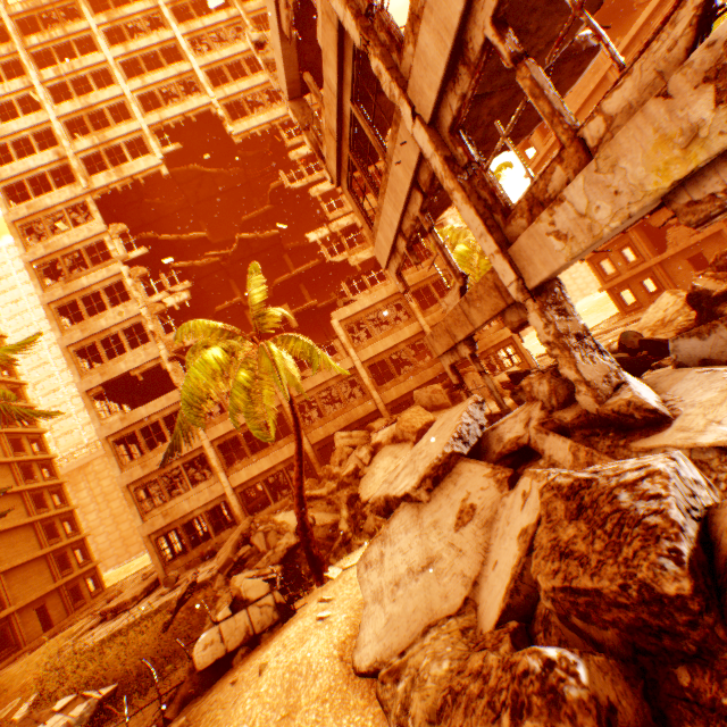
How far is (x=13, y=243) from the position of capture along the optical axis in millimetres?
77000

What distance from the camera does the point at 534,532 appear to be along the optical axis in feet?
11.4

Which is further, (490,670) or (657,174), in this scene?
(657,174)

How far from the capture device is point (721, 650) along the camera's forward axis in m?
1.89

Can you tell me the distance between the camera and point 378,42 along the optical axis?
5.91m

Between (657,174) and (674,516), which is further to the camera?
(657,174)

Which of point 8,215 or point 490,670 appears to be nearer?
point 490,670

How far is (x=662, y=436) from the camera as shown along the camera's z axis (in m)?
4.23

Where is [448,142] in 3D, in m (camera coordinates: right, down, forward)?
(1.29, -3.37, 5.55)

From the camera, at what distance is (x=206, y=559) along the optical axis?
778 inches

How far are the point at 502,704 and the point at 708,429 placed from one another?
3.52 meters

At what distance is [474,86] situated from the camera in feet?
15.4

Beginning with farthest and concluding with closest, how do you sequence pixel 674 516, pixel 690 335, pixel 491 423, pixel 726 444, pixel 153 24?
pixel 153 24, pixel 491 423, pixel 690 335, pixel 726 444, pixel 674 516

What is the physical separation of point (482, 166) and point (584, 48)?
361 centimetres

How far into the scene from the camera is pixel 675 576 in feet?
6.50

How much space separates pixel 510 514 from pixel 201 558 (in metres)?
20.3

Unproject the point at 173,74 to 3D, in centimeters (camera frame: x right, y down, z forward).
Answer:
(-1332, -2024, 2545)

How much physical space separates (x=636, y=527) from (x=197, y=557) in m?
23.1

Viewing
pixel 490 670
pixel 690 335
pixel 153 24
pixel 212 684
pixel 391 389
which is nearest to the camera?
pixel 490 670

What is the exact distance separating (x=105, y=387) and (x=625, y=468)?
88.8 feet

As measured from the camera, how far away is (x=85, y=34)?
25672mm

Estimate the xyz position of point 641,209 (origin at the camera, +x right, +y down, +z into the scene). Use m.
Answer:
(2.58, -1.43, 3.38)

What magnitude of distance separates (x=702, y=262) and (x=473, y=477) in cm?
3297
